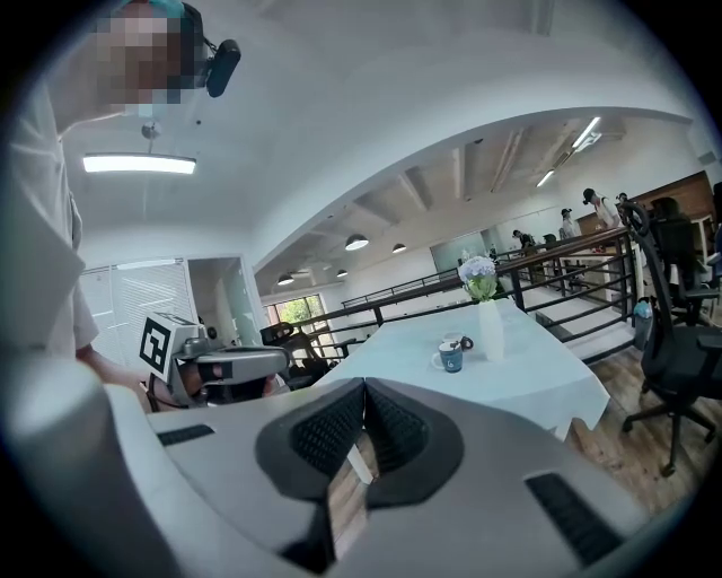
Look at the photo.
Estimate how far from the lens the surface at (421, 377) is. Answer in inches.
21.9 inches
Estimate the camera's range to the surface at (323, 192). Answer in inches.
71.7 inches
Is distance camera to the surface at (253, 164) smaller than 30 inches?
No
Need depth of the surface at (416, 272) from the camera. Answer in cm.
618.6 centimetres
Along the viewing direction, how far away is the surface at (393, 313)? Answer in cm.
618.6 centimetres
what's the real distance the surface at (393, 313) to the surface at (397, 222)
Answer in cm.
326.1 centimetres
